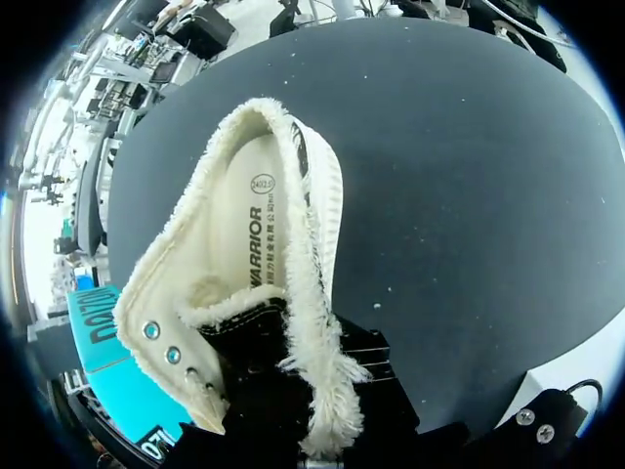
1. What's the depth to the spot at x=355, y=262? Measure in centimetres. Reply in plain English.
The scene depth at the spot at x=355, y=262 is 13.9 centimetres.
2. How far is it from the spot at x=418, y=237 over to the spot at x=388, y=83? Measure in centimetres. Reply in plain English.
The direct distance between the spot at x=418, y=237 and the spot at x=388, y=83 works out to 12.4 centimetres.
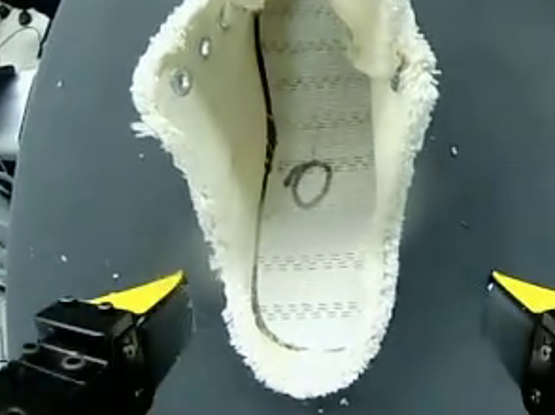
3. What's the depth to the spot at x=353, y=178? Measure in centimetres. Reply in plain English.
The scene depth at the spot at x=353, y=178 is 19.5 centimetres.
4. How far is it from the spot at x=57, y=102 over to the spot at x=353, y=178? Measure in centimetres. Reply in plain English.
The direct distance between the spot at x=57, y=102 and the spot at x=353, y=178 works out to 21.6 centimetres.
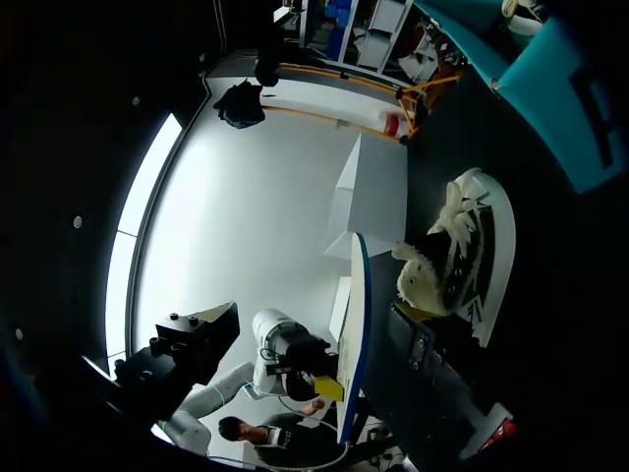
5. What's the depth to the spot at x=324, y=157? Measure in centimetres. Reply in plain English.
The scene depth at the spot at x=324, y=157 is 181.7 centimetres.
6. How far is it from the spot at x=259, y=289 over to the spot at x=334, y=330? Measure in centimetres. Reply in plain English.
The direct distance between the spot at x=259, y=289 and the spot at x=334, y=330 works out to 64.0 centimetres.
